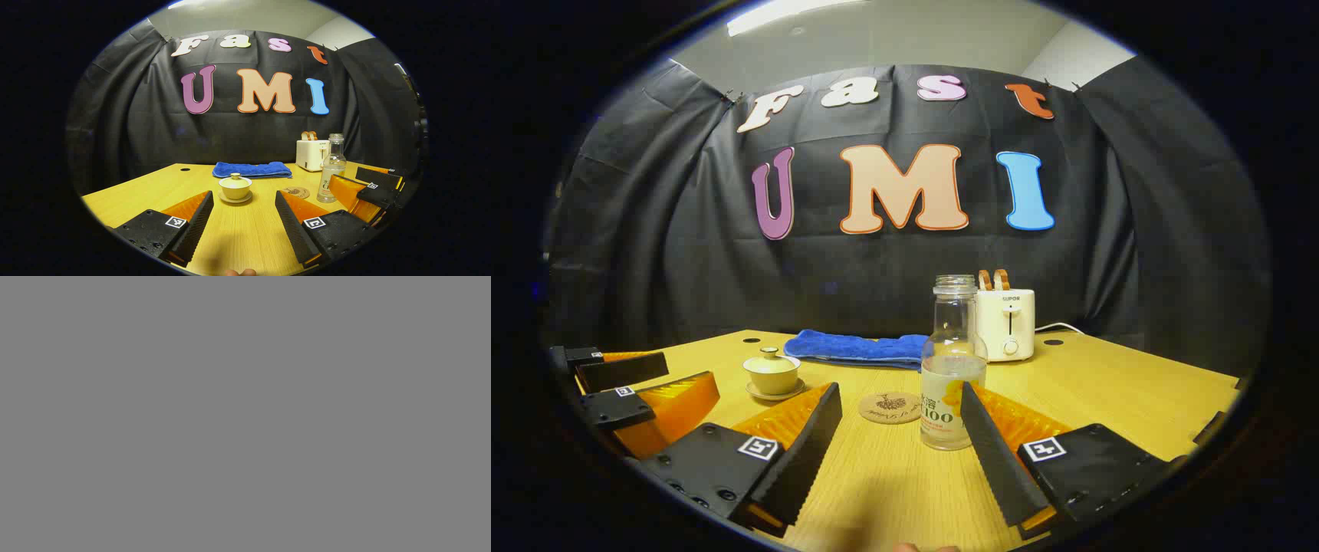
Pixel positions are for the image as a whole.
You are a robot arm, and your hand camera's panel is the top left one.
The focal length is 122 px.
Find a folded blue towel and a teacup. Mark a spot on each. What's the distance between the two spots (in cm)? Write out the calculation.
Folded blue towel: pixel (251, 170), depth ≈ 49.6 cm
Teacup: pixel (235, 188), depth ≈ 27.6 cm
Difference in the image plane ≈ 5.4 cm
Depth difference = 49.6 − 27.6 = 22.0 cm
Straight-line distance = √(difference in the image plane² + depth difference²) = √(5.4² + 22.0²) = 22.7 cm
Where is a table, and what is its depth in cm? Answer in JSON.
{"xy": [161, 184], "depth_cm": 36.2}
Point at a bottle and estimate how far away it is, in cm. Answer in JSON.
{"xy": [332, 169], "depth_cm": 23.6}
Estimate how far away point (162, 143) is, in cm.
67.4
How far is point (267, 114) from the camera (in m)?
0.687
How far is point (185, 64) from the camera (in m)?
0.640
